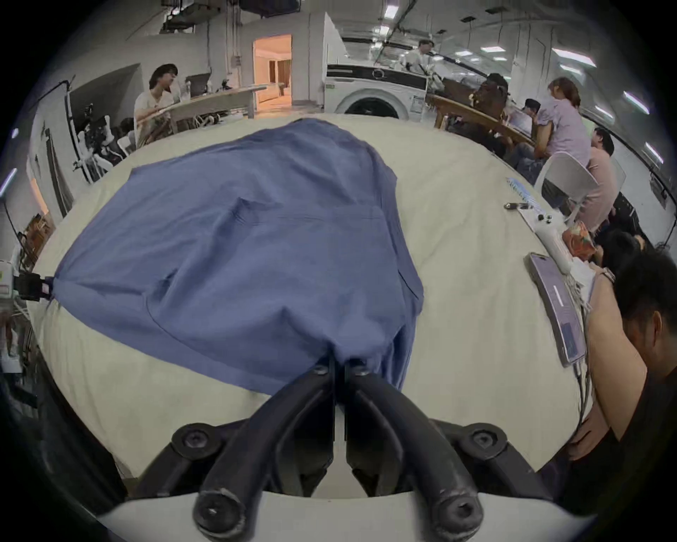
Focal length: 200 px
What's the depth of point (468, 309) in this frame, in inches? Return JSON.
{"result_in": 6.1}
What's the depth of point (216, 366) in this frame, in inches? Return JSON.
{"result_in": 4.4}
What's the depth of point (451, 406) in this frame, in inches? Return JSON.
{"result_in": 4.2}
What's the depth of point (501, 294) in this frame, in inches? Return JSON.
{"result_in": 6.5}
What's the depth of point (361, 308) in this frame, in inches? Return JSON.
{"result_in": 5.3}
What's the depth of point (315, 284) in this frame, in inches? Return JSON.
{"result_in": 5.9}
